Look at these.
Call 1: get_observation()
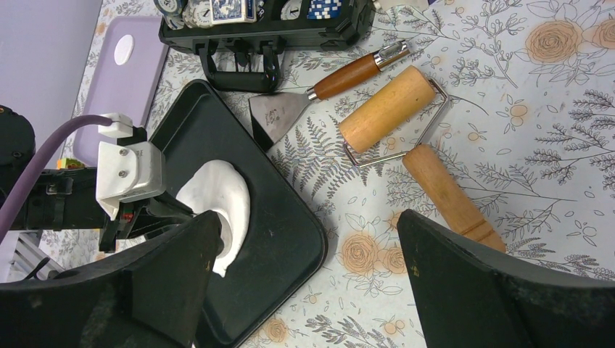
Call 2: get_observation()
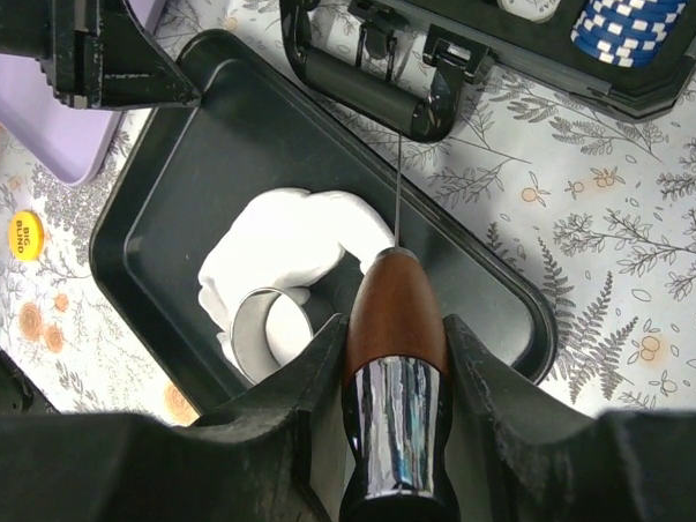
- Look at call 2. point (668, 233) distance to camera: 24.8 cm
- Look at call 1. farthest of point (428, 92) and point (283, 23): point (283, 23)
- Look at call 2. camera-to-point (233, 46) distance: 37.7 cm
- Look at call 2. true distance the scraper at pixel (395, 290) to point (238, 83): 31.1 cm
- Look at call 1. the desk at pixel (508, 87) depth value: 28.6 cm
